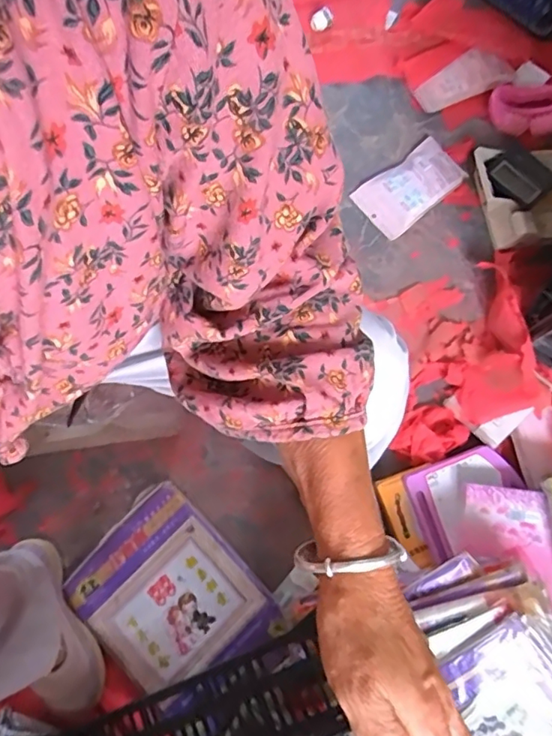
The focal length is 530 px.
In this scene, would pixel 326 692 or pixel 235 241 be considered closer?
pixel 235 241

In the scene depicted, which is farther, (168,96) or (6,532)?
(6,532)

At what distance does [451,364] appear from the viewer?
32.49 inches

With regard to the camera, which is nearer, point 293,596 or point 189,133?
point 189,133

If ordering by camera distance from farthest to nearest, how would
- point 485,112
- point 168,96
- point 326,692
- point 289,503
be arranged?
point 485,112
point 289,503
point 326,692
point 168,96

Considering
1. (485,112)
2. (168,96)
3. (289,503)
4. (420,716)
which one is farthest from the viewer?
(485,112)

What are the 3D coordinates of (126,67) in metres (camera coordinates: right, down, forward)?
(-0.052, -0.105, 0.180)

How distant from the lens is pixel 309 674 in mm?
631

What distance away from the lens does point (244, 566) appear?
75.8 cm

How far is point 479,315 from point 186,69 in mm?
783

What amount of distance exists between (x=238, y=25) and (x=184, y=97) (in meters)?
0.033

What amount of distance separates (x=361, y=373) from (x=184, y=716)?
0.553 meters

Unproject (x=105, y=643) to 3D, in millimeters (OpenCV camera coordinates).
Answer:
(-232, 373, 733)

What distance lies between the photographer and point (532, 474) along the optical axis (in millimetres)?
774

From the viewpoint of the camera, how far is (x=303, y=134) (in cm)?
25.8

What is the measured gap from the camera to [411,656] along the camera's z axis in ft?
0.869

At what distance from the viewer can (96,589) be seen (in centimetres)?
74.3

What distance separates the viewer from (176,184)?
231 millimetres

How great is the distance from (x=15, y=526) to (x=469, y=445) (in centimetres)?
68.3

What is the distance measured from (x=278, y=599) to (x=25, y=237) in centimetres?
67.0

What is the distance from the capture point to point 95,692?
717 mm

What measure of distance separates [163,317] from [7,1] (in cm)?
20.2

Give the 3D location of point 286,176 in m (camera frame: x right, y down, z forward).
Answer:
(0.006, -0.099, 0.268)
